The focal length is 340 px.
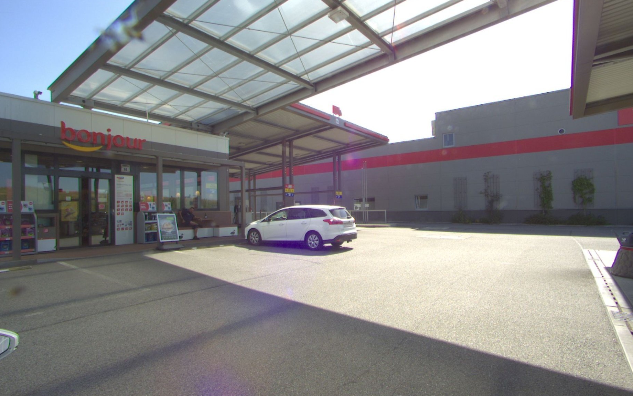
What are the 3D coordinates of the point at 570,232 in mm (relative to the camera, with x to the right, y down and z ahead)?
(13844, 1831, 18338)

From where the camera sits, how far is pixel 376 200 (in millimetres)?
32298

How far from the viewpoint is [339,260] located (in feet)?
30.5

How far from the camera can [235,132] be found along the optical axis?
21037 mm

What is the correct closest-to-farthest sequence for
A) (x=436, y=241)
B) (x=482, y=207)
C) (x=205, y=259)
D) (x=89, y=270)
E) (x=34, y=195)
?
(x=89, y=270)
(x=205, y=259)
(x=34, y=195)
(x=436, y=241)
(x=482, y=207)

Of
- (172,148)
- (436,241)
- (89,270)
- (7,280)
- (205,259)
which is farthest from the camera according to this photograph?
(436,241)

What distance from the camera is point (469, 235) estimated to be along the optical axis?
17.5 meters

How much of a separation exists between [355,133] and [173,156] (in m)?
13.0

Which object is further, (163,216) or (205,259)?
(163,216)

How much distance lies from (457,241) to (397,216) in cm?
1692

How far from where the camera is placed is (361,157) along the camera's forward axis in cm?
3339

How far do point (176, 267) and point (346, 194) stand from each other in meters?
27.0

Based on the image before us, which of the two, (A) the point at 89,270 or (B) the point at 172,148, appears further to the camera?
(B) the point at 172,148

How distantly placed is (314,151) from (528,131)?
16112mm

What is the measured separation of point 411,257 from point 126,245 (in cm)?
957

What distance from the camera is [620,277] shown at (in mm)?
7091

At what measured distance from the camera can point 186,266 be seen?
27.0ft

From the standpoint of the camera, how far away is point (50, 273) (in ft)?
24.1

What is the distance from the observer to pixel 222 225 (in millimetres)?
14655

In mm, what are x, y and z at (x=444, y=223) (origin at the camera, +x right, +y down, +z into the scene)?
(10570, 2021, 27667)

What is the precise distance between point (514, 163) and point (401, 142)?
925 cm

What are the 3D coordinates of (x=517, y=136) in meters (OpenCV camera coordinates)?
(15.11, -4.43, 25.43)
